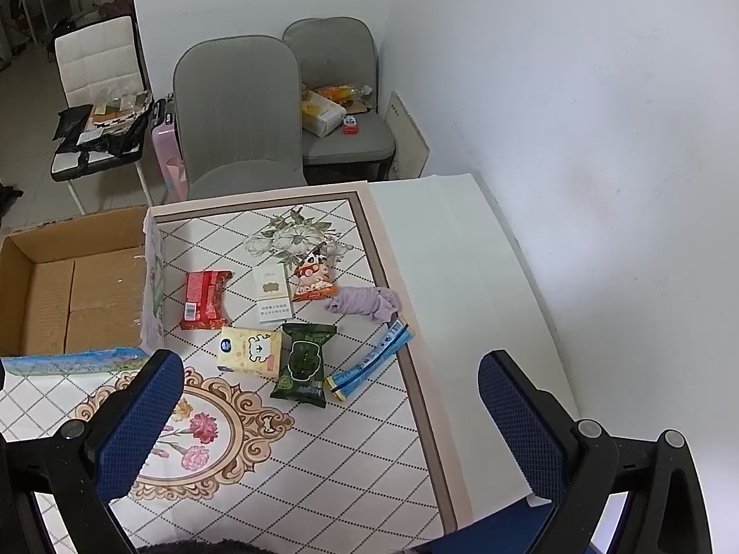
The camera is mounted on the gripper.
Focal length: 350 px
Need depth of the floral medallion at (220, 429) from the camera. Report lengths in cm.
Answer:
Somewhere near 47.7 cm.
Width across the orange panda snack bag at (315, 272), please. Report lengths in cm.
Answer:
I'd put it at 6.1 cm.
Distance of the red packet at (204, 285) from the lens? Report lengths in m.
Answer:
About 0.577 m from the camera.
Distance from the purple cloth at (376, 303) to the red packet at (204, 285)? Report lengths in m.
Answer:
They're about 0.292 m apart.
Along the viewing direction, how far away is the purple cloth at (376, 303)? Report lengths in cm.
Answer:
Estimated at 57.8 cm.
